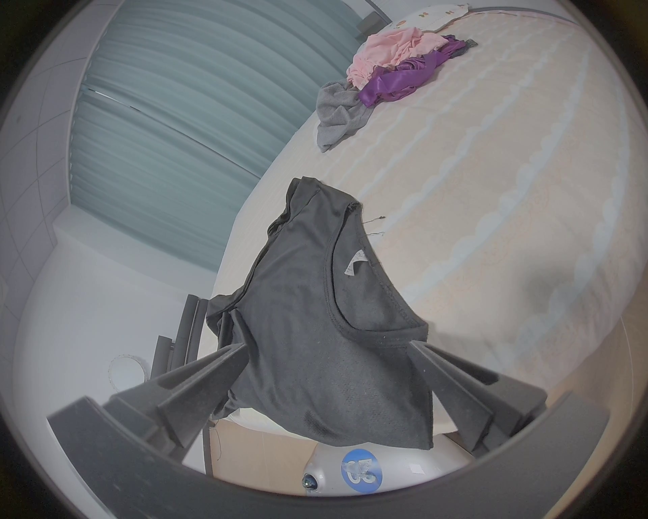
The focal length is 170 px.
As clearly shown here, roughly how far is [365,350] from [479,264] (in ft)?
0.364

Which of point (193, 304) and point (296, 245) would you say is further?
point (193, 304)

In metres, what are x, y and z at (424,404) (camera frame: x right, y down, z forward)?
(0.067, 0.097, 0.086)

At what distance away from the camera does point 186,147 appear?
3.789 ft

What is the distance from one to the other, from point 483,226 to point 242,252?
0.677 m

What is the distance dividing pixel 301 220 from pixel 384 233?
0.598ft

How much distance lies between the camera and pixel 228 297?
0.463 m

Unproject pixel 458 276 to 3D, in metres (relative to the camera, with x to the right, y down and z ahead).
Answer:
(0.100, 0.013, 0.110)

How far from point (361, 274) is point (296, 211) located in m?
0.243

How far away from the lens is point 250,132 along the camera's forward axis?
1.232 metres

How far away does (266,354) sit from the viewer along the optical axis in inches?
9.23

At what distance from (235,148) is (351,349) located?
1.770 meters

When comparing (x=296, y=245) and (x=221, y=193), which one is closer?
(x=296, y=245)

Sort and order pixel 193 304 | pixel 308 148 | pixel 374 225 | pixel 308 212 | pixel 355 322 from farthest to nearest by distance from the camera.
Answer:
pixel 193 304, pixel 308 148, pixel 308 212, pixel 374 225, pixel 355 322

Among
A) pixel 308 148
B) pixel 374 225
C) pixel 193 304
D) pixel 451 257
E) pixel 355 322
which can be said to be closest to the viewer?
pixel 451 257

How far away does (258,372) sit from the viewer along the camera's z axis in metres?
0.230

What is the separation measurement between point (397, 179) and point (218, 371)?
236 millimetres

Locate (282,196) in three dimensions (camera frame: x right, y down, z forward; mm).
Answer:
(-129, -199, 521)

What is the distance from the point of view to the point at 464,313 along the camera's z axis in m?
0.097

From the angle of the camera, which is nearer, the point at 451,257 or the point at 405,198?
the point at 451,257

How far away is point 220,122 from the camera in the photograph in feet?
3.618

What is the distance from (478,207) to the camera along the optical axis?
0.362 ft

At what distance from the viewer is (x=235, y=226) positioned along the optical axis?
1.208 meters
